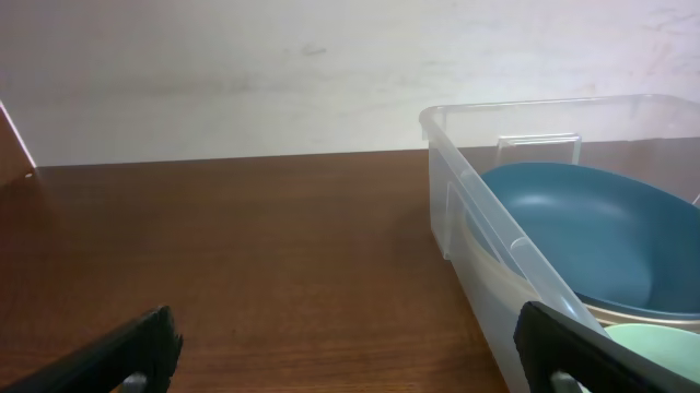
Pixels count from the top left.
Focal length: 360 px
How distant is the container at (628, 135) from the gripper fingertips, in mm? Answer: 446 millimetres
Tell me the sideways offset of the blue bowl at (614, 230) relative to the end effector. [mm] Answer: Right 261 millimetres
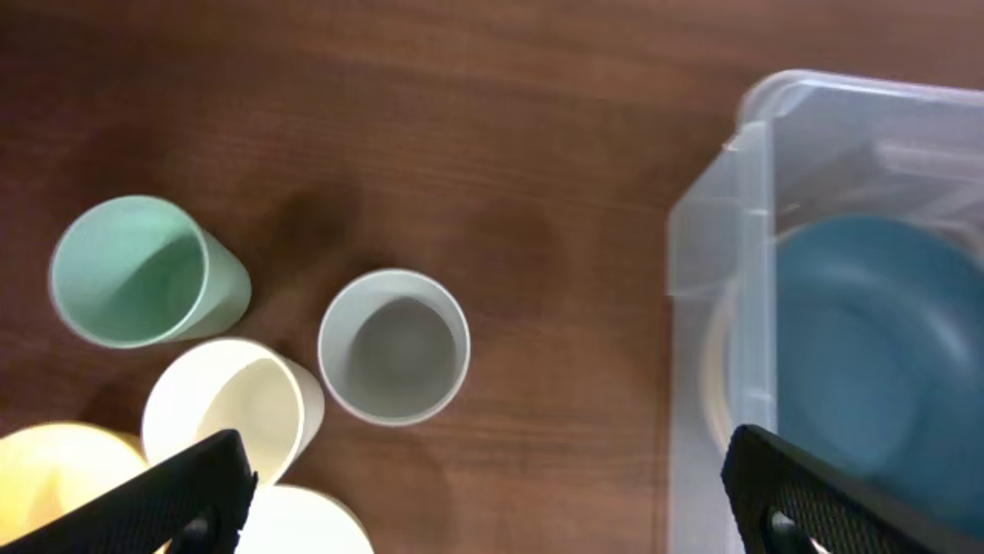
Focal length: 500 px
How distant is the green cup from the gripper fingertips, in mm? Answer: 304 millimetres
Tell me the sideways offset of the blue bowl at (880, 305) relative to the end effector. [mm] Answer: Right 259 millimetres
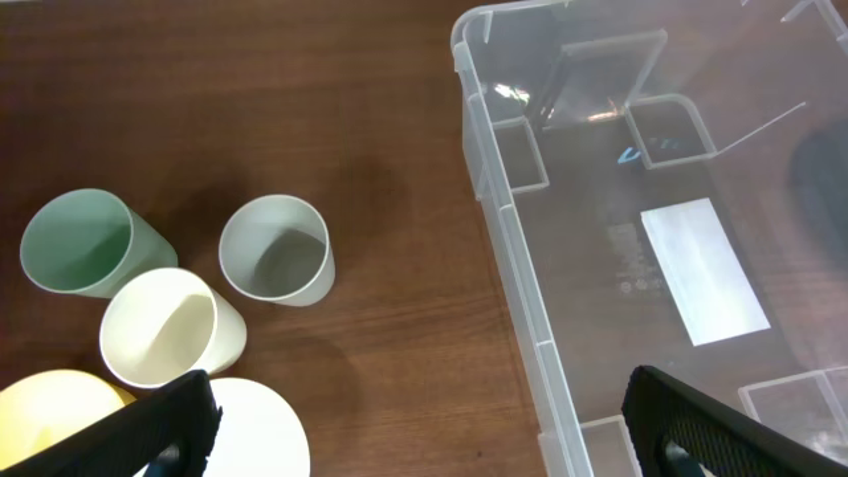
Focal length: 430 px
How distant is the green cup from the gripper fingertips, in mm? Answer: 374 millimetres
